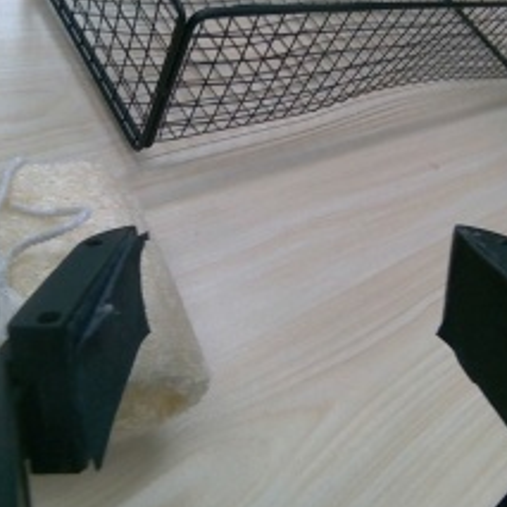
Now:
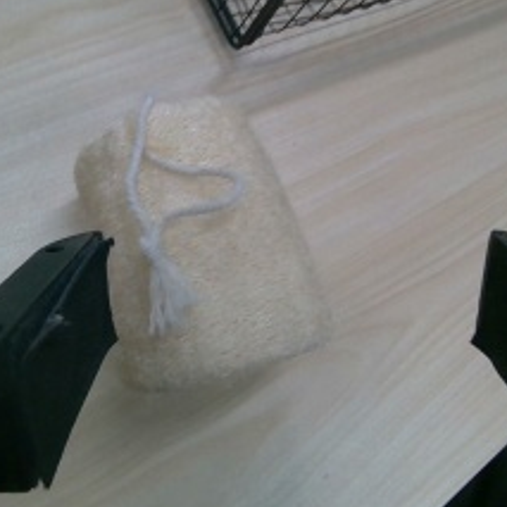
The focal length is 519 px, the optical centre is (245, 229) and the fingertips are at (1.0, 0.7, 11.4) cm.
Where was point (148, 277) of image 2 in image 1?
out of view
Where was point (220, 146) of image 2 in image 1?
[83, 196]
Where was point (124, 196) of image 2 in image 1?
out of view
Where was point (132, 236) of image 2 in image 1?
out of view
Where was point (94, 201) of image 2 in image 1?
out of view
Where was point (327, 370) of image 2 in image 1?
[234, 458]
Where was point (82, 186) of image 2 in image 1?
out of view
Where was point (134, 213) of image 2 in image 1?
out of view
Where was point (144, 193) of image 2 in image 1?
[0, 234]
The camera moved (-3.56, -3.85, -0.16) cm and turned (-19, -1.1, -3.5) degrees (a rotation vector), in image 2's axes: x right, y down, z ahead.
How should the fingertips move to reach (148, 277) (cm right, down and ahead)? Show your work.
In image 1: out of view, so can't triangulate
Depth ≈ 12.5 cm
Right of the camera = (x − centre x) × depth / focal length = (148 − 245) × 12.5 / 519 = -2.3 cm
Down from the camera = (y − centre y) × depth / focal length = (277 − 229) × 12.5 / 519 = 1.2 cm
Offset = (right, down, depth) − fingertips = (-2.3, 1.2, 12.5) − (1.0, 0.7, 11.4) = (-3.3, 0.5, 1.1) cm
Between the fingers? maybe
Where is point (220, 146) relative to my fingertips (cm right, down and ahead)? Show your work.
In image 1: (83, 196)
Lens distortion: small
Corrected for the turn = (83, 196) rotated by (19, 1.1, 3.5) degrees = (89, 3)
Disparity in y = 3 − 146 = -143 px
Pixels from centre = 3 − 229 = -226 px
Depth = (focal length × move down − pixels from centre × move ahead) / disparity = (519 × (-3.85) − (-226) × (-0.16)) / (-143) = (-1998.15 − 36.16) / (-143) = -2034.31 / (-143) = 14.2 cm
Right of the camera = (x − centre x) × depth / focal length = (220 − 245) × 14.2 / 519 = -0.7 cm
Down from the camera = (y − centre y) × depth / focal length = (146 − 229) × 14.2 / 519 = -2.3 cm
Offset = (right, down, depth) − fingertips = (-0.7, -2.3, 14.2) − (1.0, 0.7, 11.4) = (-1.7, -3.0, 2.8) cm
Between the fingers? no
